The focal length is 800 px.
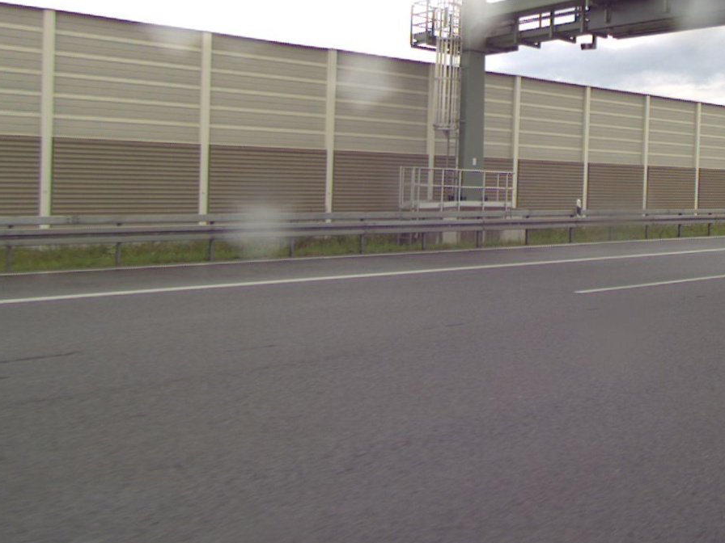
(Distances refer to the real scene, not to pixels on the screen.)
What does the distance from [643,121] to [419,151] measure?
12431mm

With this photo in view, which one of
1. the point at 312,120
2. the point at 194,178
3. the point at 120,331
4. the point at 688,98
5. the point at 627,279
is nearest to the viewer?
the point at 120,331

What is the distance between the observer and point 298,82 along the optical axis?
2392 cm

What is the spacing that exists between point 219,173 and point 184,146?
1222 millimetres

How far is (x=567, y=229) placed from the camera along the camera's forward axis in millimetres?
29016

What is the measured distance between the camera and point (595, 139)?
31.6 meters

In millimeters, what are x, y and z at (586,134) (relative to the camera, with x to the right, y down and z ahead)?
(8953, -5256, 31117)

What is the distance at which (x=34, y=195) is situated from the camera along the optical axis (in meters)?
20.2

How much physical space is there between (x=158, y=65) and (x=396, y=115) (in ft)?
25.7

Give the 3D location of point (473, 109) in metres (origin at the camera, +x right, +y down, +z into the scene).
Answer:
(3.53, -4.93, 24.92)

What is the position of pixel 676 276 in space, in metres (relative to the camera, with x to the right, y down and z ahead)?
(5.50, 0.11, 13.62)

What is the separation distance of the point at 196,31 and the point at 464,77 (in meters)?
8.24

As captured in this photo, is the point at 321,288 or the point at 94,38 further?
the point at 94,38

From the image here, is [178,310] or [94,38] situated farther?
[94,38]

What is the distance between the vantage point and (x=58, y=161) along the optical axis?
20425 mm

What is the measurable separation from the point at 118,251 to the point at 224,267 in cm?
560

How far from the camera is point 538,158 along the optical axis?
29628mm

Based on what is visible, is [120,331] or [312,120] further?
[312,120]

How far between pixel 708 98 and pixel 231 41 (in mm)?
23817

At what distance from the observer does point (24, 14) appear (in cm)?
1972

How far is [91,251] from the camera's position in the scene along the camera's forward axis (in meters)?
18.2

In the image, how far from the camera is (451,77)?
2706cm

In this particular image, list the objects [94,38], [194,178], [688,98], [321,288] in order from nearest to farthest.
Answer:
[321,288] < [94,38] < [194,178] < [688,98]
